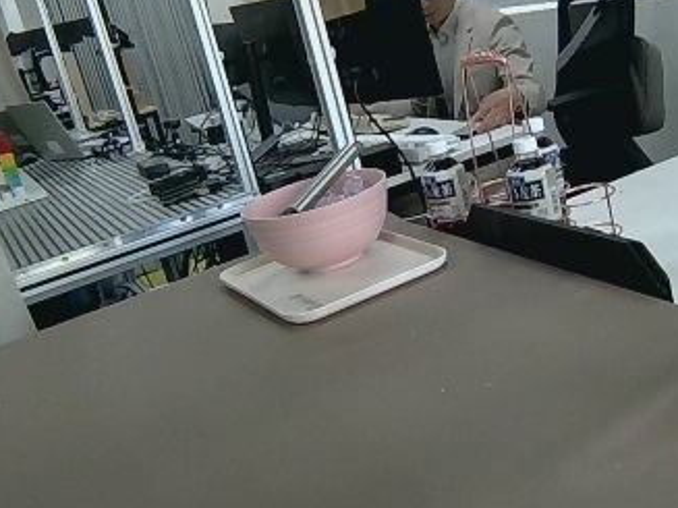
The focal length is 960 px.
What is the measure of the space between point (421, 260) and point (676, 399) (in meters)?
0.524

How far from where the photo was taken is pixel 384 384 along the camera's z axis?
2.939 feet

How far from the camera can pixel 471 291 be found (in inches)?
41.79

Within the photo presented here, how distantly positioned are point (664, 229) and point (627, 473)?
0.818 m

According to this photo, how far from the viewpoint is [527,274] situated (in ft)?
3.482

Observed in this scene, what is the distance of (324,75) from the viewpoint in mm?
1436

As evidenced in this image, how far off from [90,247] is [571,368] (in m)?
1.364

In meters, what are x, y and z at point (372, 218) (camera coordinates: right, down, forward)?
(0.043, -0.045, 1.237)

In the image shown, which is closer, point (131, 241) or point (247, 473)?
point (247, 473)

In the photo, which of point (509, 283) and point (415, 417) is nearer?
point (415, 417)

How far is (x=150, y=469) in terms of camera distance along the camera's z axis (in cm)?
86.8

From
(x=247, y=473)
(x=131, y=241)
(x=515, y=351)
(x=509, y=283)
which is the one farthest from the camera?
(x=131, y=241)

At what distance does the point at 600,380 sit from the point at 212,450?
34.3cm

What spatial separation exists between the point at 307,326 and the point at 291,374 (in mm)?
125

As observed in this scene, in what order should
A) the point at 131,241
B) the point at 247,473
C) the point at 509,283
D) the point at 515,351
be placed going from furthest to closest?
the point at 131,241 → the point at 509,283 → the point at 515,351 → the point at 247,473

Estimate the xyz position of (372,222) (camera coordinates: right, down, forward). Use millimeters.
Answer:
(43, -40, 1239)

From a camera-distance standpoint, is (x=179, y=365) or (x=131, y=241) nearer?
(x=179, y=365)

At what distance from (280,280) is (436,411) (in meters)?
0.499

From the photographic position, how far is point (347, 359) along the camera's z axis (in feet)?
3.199

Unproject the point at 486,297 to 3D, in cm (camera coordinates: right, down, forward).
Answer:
(15.9, 4.7, 102.9)

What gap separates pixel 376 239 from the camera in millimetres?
1282

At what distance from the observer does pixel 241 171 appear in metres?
2.067

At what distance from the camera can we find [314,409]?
34.91 inches
